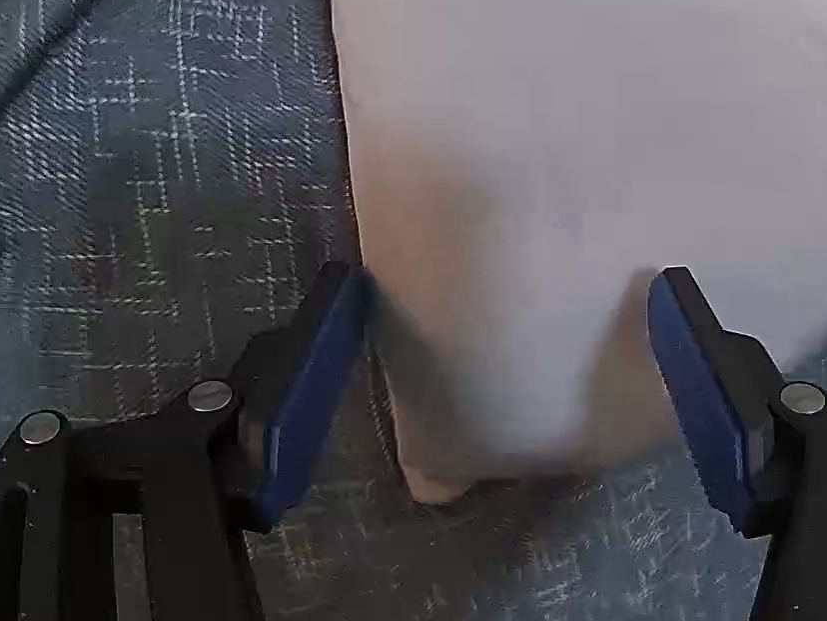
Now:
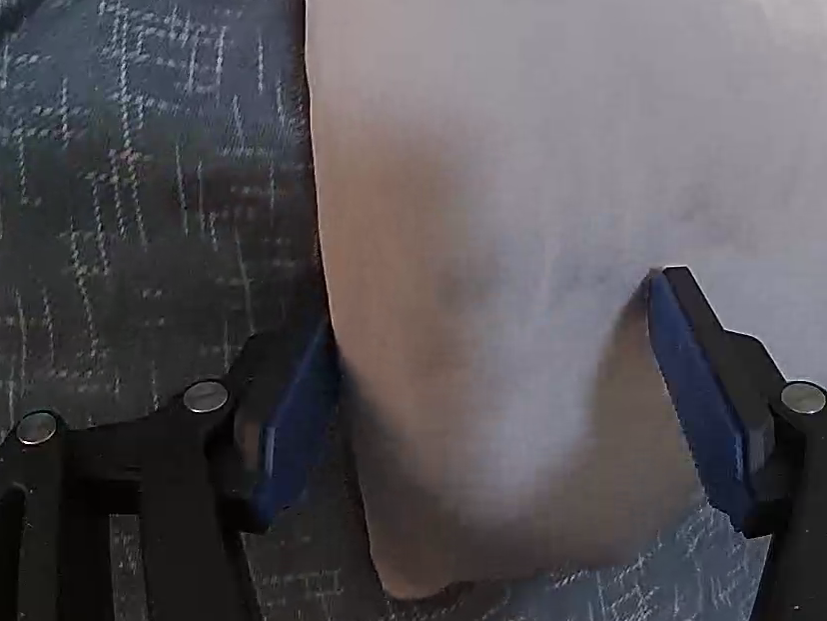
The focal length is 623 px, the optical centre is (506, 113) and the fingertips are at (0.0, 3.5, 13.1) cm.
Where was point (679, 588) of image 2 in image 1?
[691, 512]
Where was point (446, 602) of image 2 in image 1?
[469, 508]
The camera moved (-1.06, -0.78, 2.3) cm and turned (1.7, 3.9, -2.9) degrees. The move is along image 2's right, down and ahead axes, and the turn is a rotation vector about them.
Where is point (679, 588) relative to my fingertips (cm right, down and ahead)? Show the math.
Same point in image 1: (691, 512)
Lens distortion: too large to triangulate
Estimated depth ≈ 14.9 cm
Right of the camera ≈ 5.5 cm
Down from the camera ≈ 15.1 cm
From the fingertips = (right, down, depth) − fingertips = (5.5, 15.1, 14.9) − (0.0, 3.5, 13.1) = (5.5, 11.6, 1.8) cm
Between the fingers? no
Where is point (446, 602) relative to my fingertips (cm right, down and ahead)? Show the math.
Same point in image 1: (469, 508)
Lens distortion: too large to triangulate
Estimated depth ≈ 11.1 cm
Right of the camera ≈ -1.4 cm
Down from the camera ≈ 11.3 cm
From the fingertips = (right, down, depth) − fingertips = (-1.4, 11.3, 11.1) − (0.0, 3.5, 13.1) = (-1.4, 7.8, -2.0) cm
Between the fingers? no
